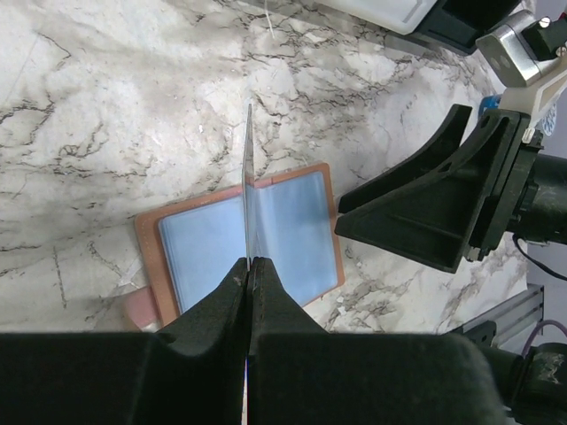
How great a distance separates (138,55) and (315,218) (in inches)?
6.60

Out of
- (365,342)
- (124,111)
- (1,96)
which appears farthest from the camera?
(124,111)

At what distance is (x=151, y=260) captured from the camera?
0.214 m

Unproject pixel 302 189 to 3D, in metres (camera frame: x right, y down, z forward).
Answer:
(0.014, -0.017, 0.294)

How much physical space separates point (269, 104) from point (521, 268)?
1.894 feet

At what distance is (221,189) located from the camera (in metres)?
0.250

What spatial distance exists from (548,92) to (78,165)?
273mm

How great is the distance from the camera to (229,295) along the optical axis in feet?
0.332

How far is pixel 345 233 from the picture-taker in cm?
26.6

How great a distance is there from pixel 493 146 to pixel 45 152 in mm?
239

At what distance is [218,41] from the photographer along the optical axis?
243 mm

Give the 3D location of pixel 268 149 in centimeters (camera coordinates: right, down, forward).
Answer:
(-1.1, -4.5, 27.5)

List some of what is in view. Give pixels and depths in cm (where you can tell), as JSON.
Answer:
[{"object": "dark card", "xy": [248, 190]}, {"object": "wallet", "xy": [203, 241], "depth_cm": 23.3}]

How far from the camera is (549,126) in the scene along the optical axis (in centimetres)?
48.6

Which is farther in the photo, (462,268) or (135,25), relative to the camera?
(462,268)

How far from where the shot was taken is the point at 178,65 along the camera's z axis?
0.741ft

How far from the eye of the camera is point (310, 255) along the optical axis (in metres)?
0.298

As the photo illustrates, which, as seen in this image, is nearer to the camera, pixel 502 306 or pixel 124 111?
pixel 124 111
